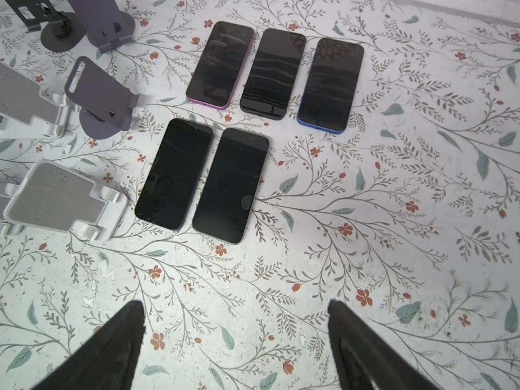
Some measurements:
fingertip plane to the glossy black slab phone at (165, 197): 20.2 cm.
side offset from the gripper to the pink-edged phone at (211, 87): 3.4 cm left.
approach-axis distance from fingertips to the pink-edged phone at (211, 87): 30.8 cm.
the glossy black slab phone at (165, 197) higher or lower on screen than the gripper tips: Higher.
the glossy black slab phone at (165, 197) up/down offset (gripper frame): 5.7 cm down.
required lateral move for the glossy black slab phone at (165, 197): Left.
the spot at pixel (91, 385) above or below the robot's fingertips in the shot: Below.
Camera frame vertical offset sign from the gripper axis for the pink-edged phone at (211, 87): Up.
